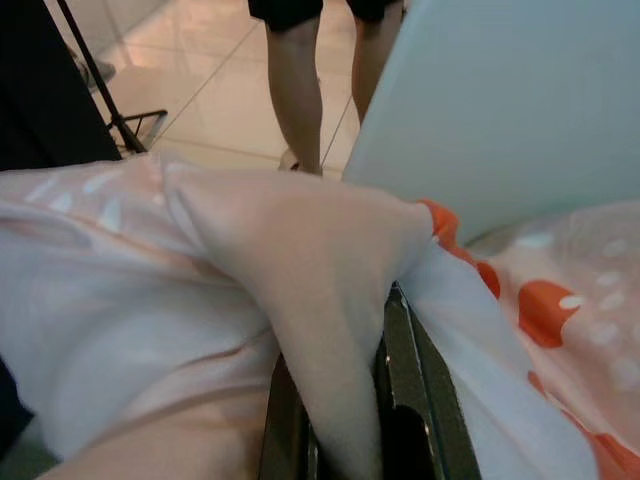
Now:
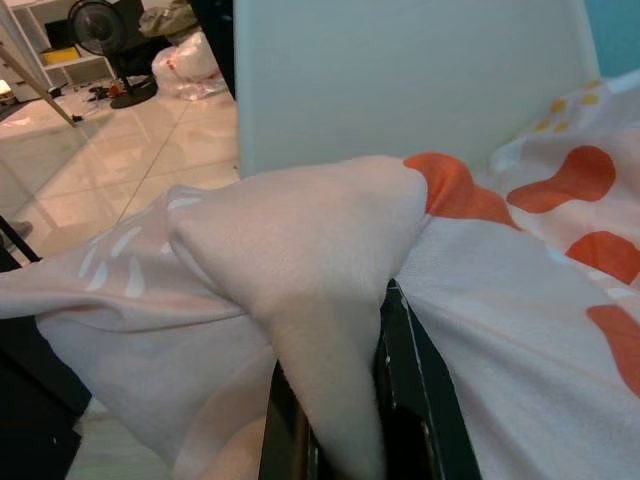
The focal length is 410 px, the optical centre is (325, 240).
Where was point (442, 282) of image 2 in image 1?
hidden
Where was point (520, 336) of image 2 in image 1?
hidden
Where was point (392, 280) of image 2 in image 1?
on the gripper
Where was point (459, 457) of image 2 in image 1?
on the gripper
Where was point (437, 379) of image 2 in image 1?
on the gripper
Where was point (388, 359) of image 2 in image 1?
on the gripper
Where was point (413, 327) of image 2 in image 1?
on the gripper
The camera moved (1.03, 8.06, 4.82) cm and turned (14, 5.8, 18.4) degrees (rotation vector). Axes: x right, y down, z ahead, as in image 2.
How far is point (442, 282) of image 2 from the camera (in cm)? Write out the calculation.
Same point in image 1: hidden, so can't triangulate
Depth by eye ≈ 10.6 cm
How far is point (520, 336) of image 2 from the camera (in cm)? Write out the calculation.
Same point in image 1: hidden, so can't triangulate
Depth by eye ≈ 9.5 cm
